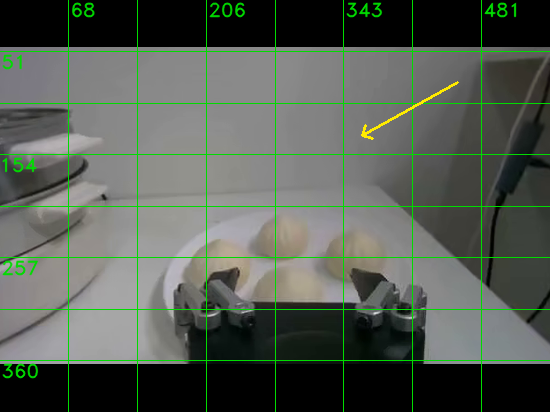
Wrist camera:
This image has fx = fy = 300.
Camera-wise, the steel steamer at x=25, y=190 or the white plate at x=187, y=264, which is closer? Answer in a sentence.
Between the steel steamer at x=25, y=190 and the white plate at x=187, y=264, the one closer to the camera is the steel steamer.

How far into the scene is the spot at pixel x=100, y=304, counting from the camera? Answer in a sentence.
The scene depth at the spot at pixel x=100, y=304 is 37.7 cm.

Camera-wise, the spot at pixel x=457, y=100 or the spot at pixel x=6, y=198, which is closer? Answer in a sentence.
Checking the spot at pixel x=457, y=100 against the spot at pixel x=6, y=198, the one with less depth is the spot at pixel x=6, y=198.

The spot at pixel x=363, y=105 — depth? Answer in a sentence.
Along the camera's viewing axis, the spot at pixel x=363, y=105 is 61.8 cm out.

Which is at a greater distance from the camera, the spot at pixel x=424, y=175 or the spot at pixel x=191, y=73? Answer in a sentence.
In terms of distance to the camera, between the spot at pixel x=424, y=175 and the spot at pixel x=191, y=73 the larger belongs to the spot at pixel x=424, y=175.

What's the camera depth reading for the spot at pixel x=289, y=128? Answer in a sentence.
Seen from the camera, the spot at pixel x=289, y=128 lies at a depth of 63.3 cm.

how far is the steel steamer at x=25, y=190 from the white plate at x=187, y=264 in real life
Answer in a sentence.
Going straight from the white plate at x=187, y=264 to the steel steamer at x=25, y=190 covers 19.9 cm.

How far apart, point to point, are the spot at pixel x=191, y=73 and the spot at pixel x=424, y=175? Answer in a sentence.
The distance separating the spot at pixel x=191, y=73 and the spot at pixel x=424, y=175 is roughly 56.0 cm.

